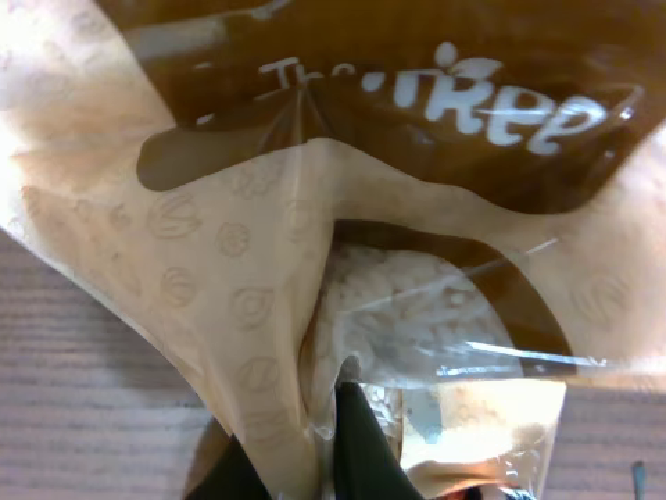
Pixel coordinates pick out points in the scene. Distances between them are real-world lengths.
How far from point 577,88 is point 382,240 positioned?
2.07 inches

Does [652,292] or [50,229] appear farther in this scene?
[652,292]

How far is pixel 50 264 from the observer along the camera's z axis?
0.09m

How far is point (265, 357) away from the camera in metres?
0.07

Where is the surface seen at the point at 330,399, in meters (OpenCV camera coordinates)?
(0.000, 0.026, 0.080)

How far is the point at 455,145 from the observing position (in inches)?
3.72

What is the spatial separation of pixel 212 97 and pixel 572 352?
0.10m

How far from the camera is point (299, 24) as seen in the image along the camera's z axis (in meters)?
0.08

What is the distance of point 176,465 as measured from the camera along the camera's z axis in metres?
0.11

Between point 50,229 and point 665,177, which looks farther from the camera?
point 665,177

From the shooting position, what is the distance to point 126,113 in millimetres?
83

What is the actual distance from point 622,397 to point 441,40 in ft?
0.32

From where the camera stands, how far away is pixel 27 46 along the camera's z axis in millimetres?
74

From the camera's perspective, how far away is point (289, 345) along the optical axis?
7.4 centimetres

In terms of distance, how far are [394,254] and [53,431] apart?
3.65 inches

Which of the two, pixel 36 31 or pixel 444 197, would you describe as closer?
pixel 36 31

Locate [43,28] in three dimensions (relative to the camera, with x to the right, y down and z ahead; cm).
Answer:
(-5.0, -3.8, 7.4)

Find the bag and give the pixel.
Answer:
[267, 209]
